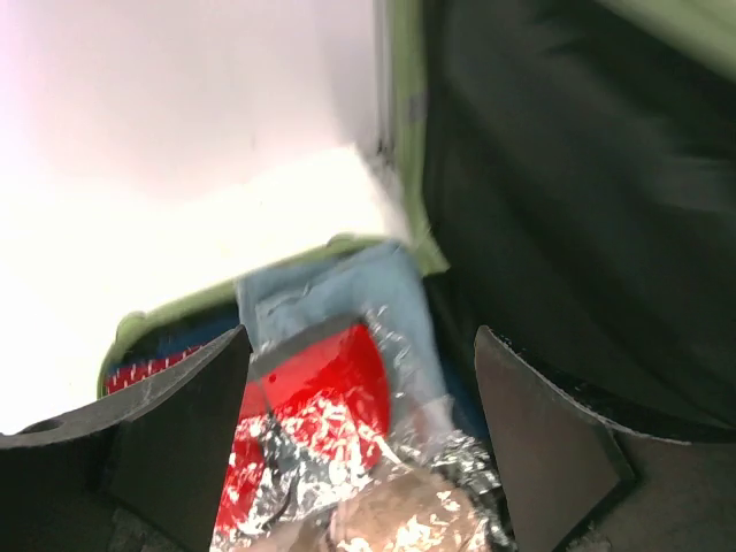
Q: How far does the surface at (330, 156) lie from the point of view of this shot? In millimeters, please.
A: 759 mm
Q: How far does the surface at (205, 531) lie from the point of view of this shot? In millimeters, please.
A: 109 mm
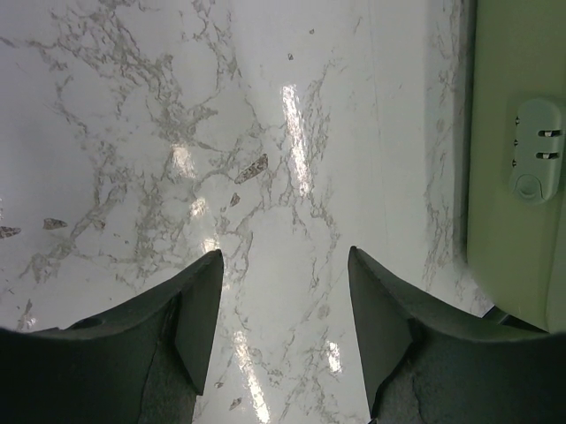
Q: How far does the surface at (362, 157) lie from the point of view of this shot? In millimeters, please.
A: 263 mm
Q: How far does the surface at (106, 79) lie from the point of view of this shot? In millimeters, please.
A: 157 mm
